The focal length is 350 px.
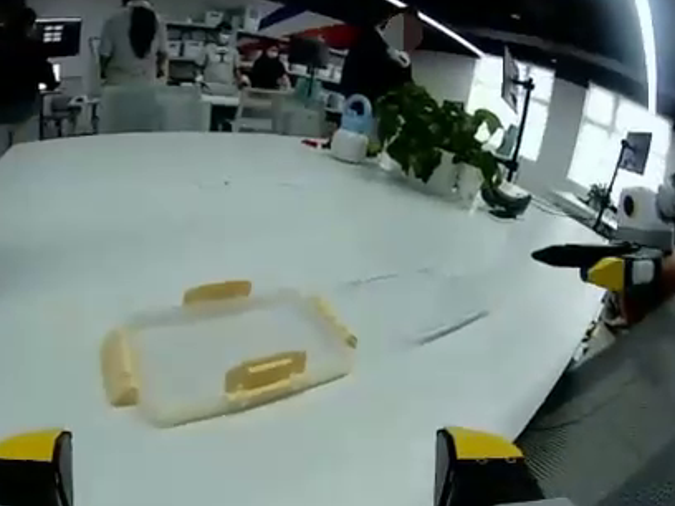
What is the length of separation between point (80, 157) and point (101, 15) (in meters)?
4.79

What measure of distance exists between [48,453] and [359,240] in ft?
1.57

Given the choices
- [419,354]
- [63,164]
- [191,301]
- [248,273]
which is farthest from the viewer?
[63,164]

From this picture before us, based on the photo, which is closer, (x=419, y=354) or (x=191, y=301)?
(x=191, y=301)

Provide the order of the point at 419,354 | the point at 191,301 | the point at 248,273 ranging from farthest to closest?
the point at 248,273 → the point at 419,354 → the point at 191,301

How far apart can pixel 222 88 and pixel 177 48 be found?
60.28 inches

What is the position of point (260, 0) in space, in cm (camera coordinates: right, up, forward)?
(-106.3, 434.1, 475.8)

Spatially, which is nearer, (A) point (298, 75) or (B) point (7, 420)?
(B) point (7, 420)

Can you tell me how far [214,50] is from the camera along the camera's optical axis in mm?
3947

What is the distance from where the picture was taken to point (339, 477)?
186 mm

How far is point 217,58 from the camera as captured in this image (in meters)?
3.96

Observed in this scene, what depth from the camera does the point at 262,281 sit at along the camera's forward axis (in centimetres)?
36.1

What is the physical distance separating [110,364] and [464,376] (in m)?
0.30

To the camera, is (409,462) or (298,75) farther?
(298,75)

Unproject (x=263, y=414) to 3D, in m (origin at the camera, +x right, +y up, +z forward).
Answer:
(-0.047, -0.109, 0.215)

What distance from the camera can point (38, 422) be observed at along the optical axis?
142 mm

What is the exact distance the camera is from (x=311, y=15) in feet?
16.82

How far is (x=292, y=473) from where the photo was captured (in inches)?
7.11

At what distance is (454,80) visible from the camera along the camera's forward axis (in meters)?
5.88

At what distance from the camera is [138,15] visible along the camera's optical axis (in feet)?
5.53

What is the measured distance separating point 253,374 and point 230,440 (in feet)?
0.15

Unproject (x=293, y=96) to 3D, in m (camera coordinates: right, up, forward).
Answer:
(-0.360, 1.468, 3.045)

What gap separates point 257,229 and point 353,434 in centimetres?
32.5
